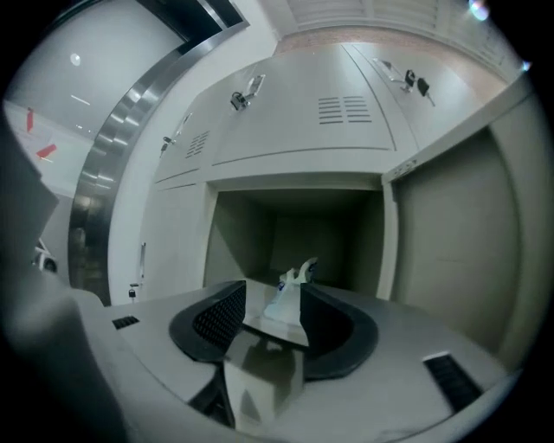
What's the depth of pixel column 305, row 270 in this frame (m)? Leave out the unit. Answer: 0.206
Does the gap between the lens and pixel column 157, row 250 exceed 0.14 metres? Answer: yep
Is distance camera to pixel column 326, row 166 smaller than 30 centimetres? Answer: yep
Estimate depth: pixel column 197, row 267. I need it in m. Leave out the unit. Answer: 0.189
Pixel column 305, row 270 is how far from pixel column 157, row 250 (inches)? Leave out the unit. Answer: 12.5
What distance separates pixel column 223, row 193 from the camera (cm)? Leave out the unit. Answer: 24.9
